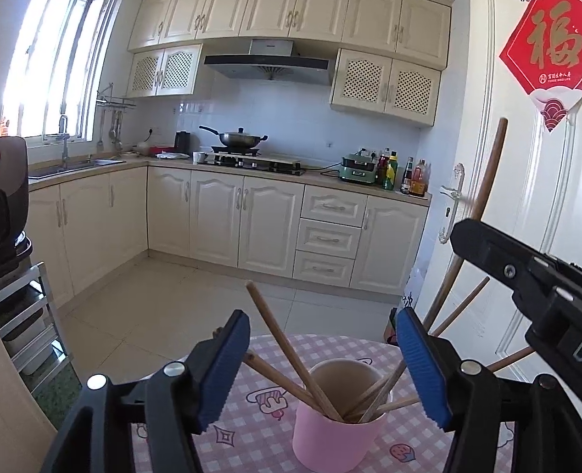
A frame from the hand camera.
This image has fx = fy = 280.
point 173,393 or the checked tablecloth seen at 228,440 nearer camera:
point 173,393
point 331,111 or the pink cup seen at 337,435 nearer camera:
pink cup seen at 337,435
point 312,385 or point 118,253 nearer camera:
point 312,385
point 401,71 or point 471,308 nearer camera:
point 471,308
